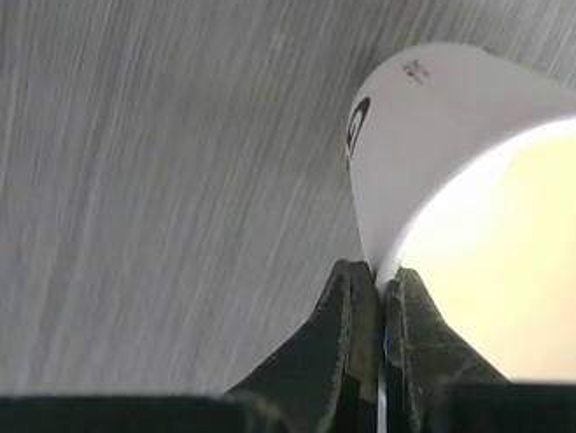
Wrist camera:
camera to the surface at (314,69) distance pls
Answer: Depth: 0.269 metres.
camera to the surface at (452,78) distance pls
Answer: Depth: 0.181 metres.
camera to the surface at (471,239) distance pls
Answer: Depth: 0.222 metres.
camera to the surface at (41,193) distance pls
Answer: Depth: 0.299 metres.
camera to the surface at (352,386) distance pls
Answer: Depth: 0.083 metres.
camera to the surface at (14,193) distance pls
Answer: Depth: 0.300 metres.
